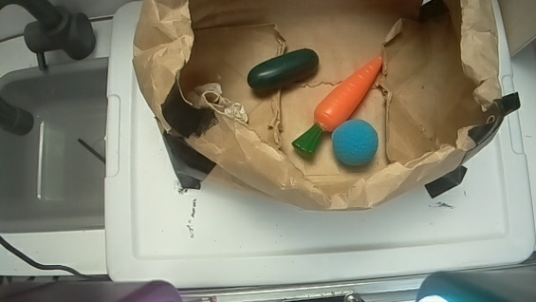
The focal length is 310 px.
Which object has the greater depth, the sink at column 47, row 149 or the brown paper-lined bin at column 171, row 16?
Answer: the sink
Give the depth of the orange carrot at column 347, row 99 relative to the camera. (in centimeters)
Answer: 28.4 cm
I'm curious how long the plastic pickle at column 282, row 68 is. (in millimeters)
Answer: 72 mm
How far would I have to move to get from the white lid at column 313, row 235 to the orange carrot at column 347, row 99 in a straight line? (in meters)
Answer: 0.129 m
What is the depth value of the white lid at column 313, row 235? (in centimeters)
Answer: 29.3 cm
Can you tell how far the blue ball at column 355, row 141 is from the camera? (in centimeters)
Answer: 26.7 cm
